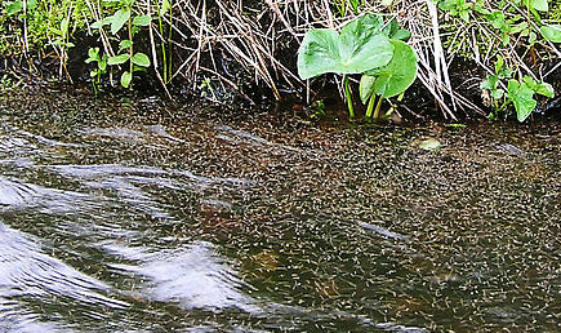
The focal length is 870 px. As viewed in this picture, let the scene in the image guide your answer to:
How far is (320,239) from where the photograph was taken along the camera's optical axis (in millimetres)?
2147

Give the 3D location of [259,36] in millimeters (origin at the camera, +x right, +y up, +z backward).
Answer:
(-77, 498, -3375)

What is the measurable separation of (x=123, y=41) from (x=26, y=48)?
1.59 ft

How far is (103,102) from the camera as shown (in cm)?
333

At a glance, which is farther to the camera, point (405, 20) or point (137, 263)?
point (405, 20)

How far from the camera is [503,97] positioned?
10.2 ft

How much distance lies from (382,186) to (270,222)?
1.40ft

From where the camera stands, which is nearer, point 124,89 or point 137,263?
point 137,263

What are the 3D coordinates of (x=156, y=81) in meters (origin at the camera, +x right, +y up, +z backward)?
(-0.48, 0.33, -3.48)

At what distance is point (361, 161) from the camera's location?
8.97 ft

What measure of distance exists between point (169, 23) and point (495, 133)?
4.35 feet

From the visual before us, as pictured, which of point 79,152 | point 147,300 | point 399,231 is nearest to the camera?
point 147,300

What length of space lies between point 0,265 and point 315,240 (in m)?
0.72

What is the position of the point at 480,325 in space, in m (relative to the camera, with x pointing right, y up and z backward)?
(0.40, -0.32, -1.71)

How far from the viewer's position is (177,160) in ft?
8.99

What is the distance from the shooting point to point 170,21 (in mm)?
3450

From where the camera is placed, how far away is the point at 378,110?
318cm

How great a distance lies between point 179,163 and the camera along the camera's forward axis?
2.72 metres

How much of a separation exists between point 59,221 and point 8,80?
4.99 feet

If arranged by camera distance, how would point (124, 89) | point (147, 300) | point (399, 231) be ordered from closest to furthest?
point (147, 300)
point (399, 231)
point (124, 89)

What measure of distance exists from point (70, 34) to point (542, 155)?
1898 mm

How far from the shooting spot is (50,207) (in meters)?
2.32
